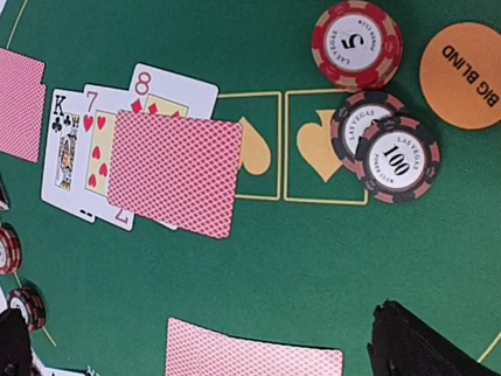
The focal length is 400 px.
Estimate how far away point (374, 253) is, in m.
0.175
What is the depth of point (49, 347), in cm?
29.8
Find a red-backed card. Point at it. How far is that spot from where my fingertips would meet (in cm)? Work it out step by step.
Where the fingertips would meet: at (203, 336), depth ≈ 9.4 cm
Red-backed card: at (175, 165), depth ≈ 23.5 cm
Forward = object depth - fingertip depth = 23.5 - 9.4 = 14.1 cm
Right of the fingertips ≈ -1.5 cm
Down from the fingertips ≈ -3.3 cm
Straight-line distance = sqrt(forward^2 + right^2 + down^2) = sqrt(14.1^2 + (-1.5)^2 + (-3.3)^2) = 14.6 cm
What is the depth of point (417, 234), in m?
0.165
